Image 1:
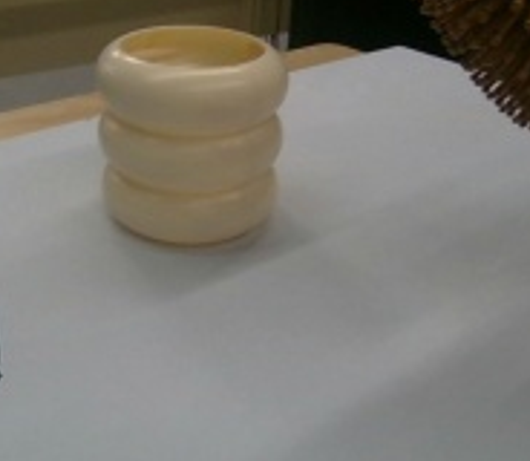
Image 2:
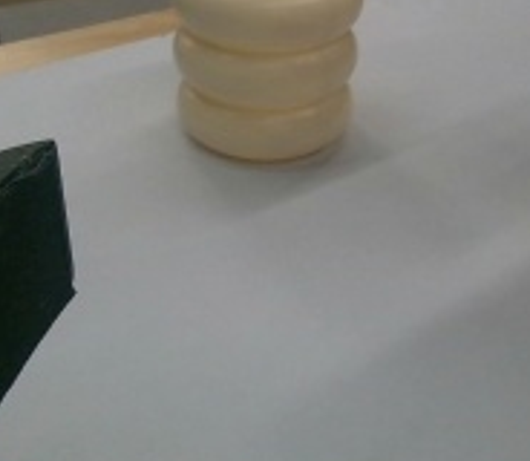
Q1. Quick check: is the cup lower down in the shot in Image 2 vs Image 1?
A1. no

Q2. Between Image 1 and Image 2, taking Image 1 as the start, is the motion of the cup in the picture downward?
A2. no

